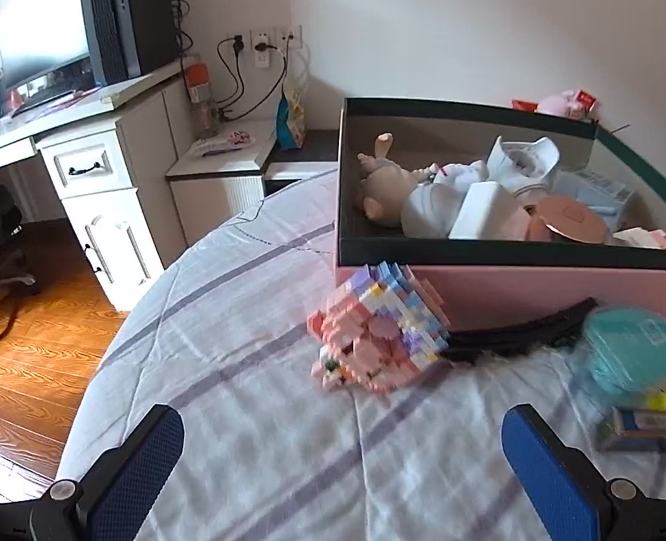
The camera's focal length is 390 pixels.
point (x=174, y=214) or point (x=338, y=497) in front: point (x=338, y=497)
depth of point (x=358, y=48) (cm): 112
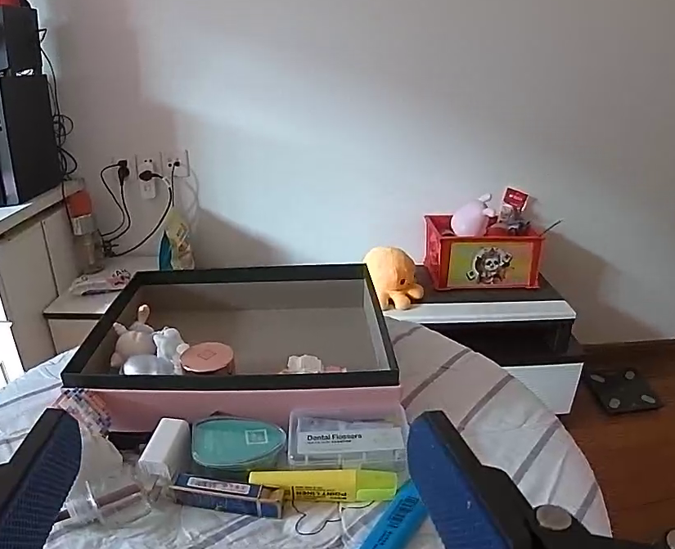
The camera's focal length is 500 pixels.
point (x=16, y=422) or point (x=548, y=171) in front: point (x=16, y=422)
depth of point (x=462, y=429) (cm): 40
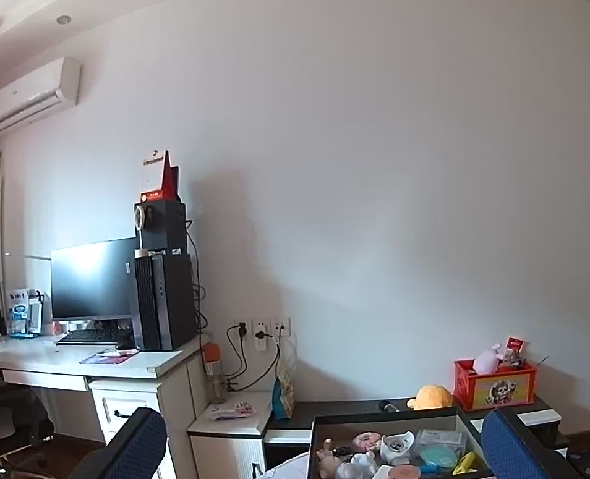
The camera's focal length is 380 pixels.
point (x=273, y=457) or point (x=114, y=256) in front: point (x=273, y=457)
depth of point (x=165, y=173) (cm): 149
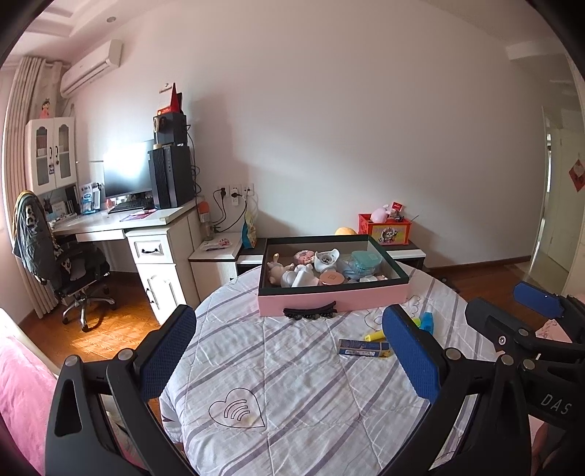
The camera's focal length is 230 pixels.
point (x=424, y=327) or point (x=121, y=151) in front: point (x=424, y=327)
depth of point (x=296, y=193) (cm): 150
